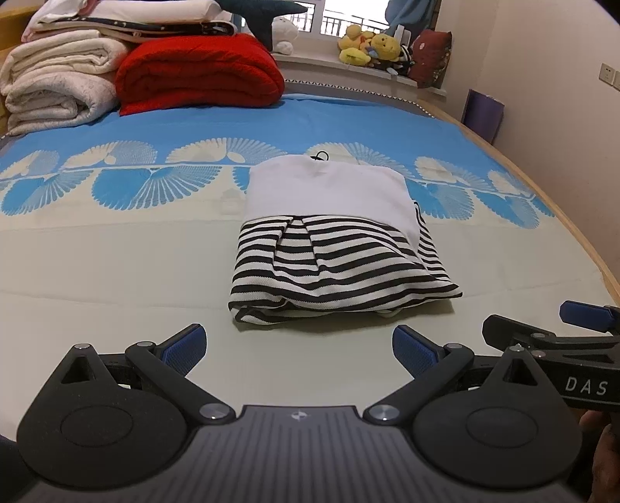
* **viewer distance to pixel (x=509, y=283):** 404 millimetres
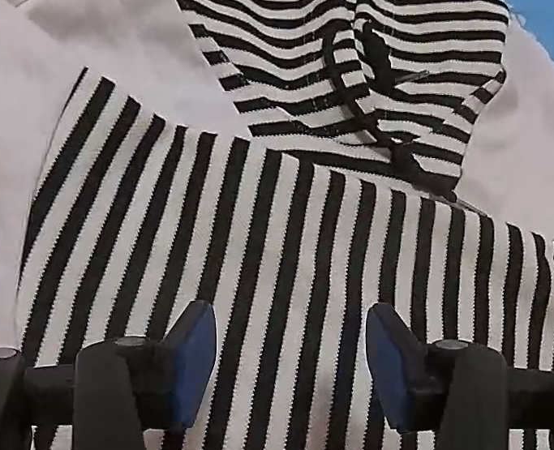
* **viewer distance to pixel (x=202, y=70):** 304 millimetres
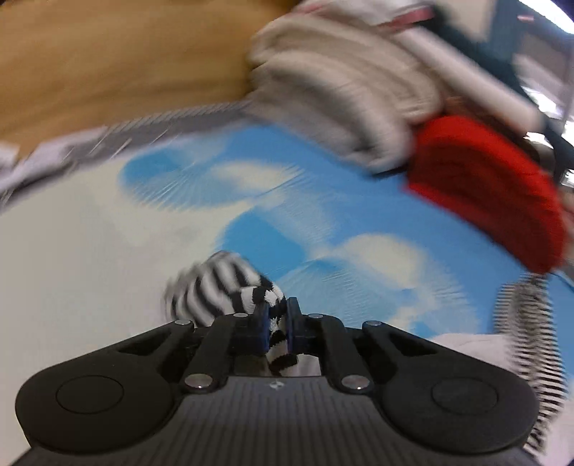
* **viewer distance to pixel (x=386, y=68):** 564 millimetres
